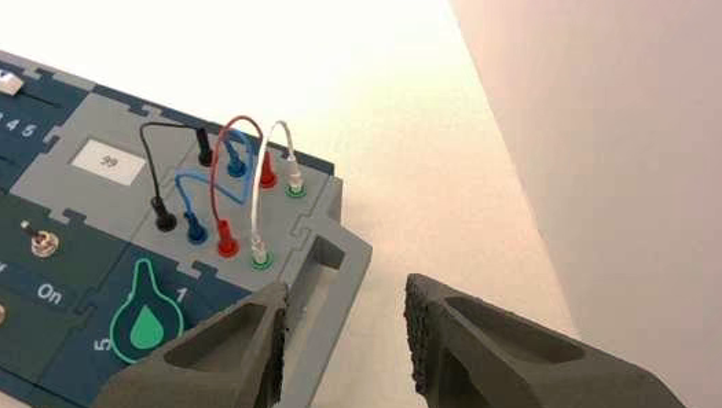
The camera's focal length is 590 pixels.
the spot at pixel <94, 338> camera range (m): 0.330
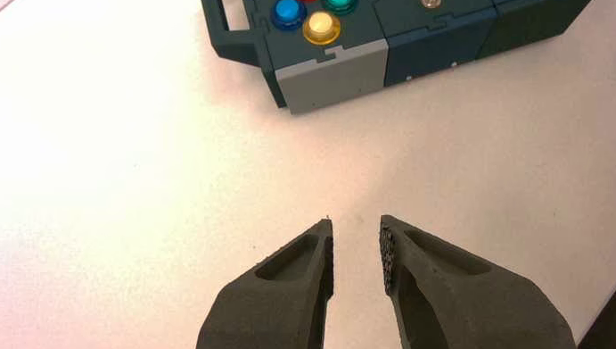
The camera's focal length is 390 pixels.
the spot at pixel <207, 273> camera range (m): 0.380
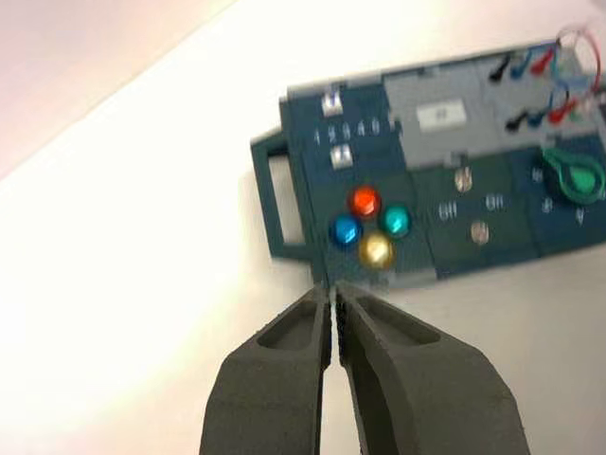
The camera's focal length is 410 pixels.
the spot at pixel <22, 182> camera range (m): 0.483
